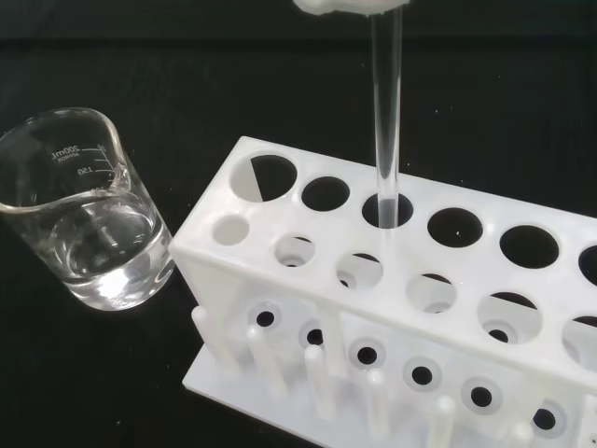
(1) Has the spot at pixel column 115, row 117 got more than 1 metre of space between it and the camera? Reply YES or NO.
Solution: NO.
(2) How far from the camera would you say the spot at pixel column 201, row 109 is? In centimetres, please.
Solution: 42.9
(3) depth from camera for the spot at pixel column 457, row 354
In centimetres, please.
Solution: 28.5
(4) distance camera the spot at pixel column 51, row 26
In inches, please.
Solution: 20.5
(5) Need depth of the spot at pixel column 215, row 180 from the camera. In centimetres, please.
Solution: 26.4
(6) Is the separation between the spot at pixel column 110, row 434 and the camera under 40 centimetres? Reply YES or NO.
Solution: YES.
